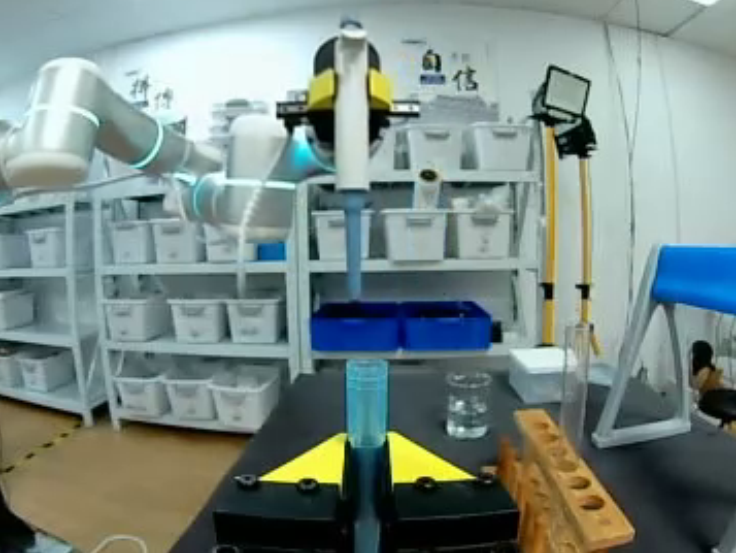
I need to know: is the surface at (481, 551) over 0.03m from the camera?
A. No B. Yes
B
Check: the surface at (600, 314) nearer than 1m to camera?
A. No B. Yes
A
From the camera, how far is the surface at (248, 186)?
A. 0.57m B. 1.21m
A
In terms of depth, which comes first from the camera: the surface at (547, 161) or the surface at (258, 279)?
A. the surface at (547, 161) B. the surface at (258, 279)
A
Could you tell me how far apart the surface at (258, 279) and the surface at (240, 339) really are?
A. 0.29m B. 0.48m
B
How far off is the surface at (481, 551) from the surface at (600, 314)?
A. 1.50m B. 2.80m
B
